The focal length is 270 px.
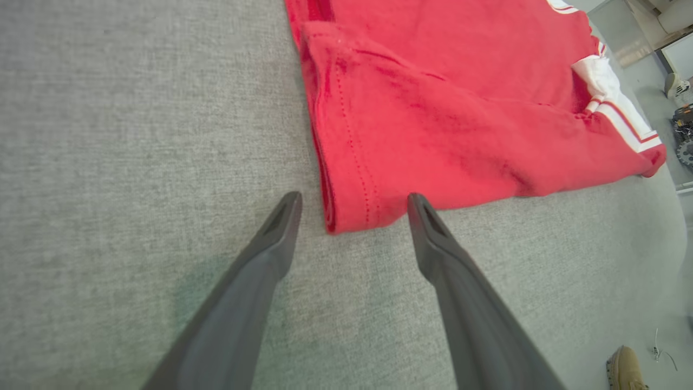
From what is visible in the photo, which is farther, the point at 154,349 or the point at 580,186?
the point at 580,186

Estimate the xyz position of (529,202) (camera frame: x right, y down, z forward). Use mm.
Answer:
(123, 11, 175)

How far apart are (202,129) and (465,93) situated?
0.137 meters

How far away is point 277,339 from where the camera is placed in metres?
0.096

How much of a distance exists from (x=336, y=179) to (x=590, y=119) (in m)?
0.254

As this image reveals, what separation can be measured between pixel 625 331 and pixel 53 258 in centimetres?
39.2

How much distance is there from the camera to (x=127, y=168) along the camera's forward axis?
0.088m

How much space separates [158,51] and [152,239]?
0.240ft

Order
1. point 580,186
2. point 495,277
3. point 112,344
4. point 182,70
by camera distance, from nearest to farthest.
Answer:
point 112,344, point 182,70, point 495,277, point 580,186

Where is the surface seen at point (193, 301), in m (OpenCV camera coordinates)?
(-0.051, 0.039, 0.088)

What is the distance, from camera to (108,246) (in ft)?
0.267

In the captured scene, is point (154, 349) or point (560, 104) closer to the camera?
point (154, 349)

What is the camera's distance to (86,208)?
81 mm

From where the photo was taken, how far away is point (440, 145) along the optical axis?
0.142 m

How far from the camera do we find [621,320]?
0.222 meters

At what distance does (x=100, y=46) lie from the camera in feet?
0.306

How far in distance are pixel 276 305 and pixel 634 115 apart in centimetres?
36.0

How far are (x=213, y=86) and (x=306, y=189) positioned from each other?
0.186 ft

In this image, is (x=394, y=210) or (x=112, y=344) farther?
(x=394, y=210)

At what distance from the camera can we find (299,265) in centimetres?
10.5

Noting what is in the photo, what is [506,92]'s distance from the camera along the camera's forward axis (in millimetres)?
187

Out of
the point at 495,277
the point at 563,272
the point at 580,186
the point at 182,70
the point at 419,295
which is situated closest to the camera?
the point at 182,70

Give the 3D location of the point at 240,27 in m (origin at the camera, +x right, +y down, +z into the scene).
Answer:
(-0.048, -0.073, 0.119)
